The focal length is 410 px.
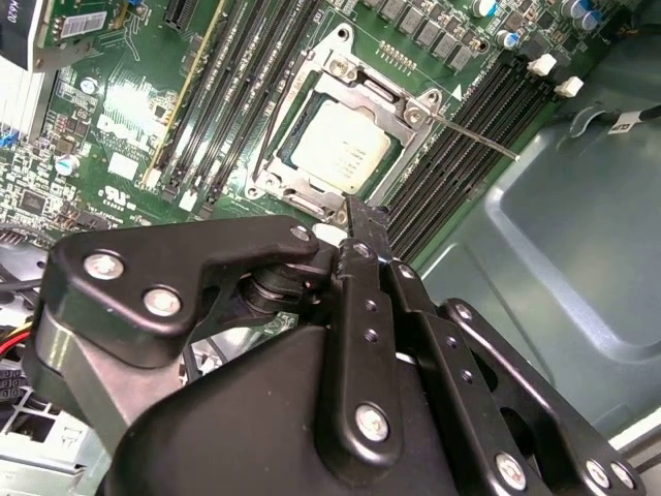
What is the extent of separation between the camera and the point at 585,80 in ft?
0.70

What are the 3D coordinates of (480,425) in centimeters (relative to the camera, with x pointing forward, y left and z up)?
(7.3, -2.7, -3.2)

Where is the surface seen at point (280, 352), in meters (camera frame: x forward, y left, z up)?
(0.077, 0.009, -0.020)

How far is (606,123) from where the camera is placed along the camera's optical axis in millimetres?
194

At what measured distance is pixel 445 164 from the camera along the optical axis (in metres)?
0.23

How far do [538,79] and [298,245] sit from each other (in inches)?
6.53

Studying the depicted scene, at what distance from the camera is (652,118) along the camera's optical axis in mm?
174

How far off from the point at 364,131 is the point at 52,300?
0.561ft

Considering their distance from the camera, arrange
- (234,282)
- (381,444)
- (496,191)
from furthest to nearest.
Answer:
(496,191) > (234,282) > (381,444)

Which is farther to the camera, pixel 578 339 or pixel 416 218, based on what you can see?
pixel 416 218

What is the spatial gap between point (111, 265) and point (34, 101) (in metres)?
0.17

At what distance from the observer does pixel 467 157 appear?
0.23 meters

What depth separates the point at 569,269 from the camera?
0.587 ft

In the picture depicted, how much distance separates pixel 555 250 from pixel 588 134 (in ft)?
0.21

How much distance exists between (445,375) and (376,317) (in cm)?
1.9

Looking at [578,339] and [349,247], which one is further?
[578,339]

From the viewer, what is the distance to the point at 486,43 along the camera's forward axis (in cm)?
19.9

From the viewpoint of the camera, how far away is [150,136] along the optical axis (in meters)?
0.21

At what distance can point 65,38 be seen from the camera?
13.5 cm

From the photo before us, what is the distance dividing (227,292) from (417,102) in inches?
6.05

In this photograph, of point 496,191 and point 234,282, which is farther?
point 496,191

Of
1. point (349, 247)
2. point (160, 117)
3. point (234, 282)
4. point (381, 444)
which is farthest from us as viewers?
point (160, 117)

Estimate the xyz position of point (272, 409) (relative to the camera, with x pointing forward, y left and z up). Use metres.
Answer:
(0.065, 0.009, -0.026)
